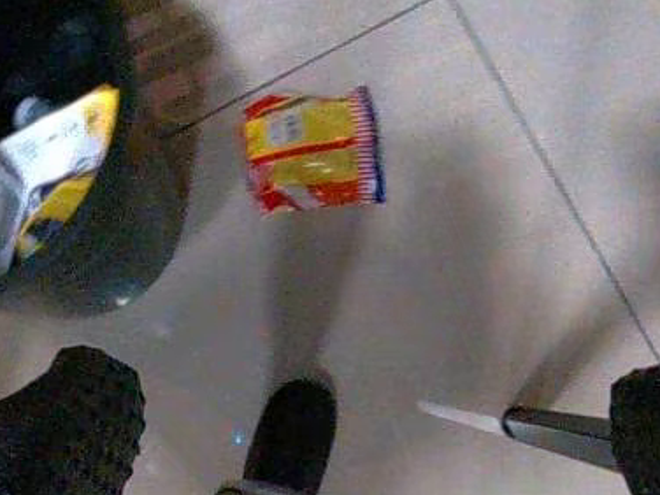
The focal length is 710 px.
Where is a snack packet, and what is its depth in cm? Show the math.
Location: (308, 146)
Edge pixels: (246, 156), (377, 144)
Span in the image = √((377 − 246)² + (156 − 144)²) = 132 px
True span ≈ 11.1 cm
Distance from the camera = focal length × true span ÷ span in the image = 710 × 11.1 ÷ 132 = 59.7 cm
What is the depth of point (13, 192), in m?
0.566
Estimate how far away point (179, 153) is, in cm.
61.8
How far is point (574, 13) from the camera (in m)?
0.629
